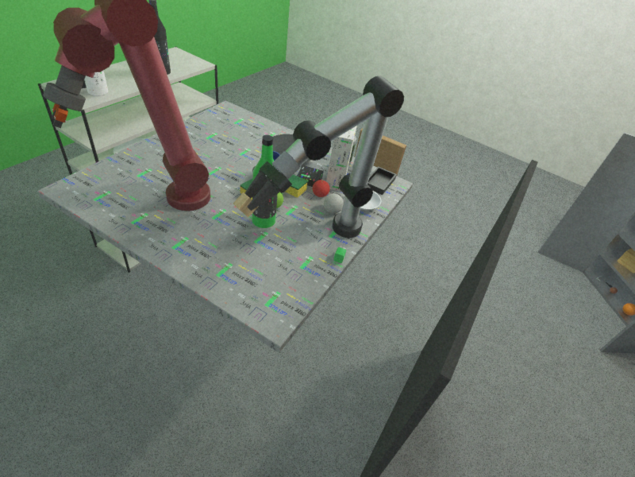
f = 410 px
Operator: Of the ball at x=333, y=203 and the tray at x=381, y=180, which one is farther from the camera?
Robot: Farther: the tray
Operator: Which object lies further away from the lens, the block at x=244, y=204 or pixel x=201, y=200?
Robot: Looks like pixel x=201, y=200.
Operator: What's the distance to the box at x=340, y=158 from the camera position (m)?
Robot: Close to 1.39 meters.
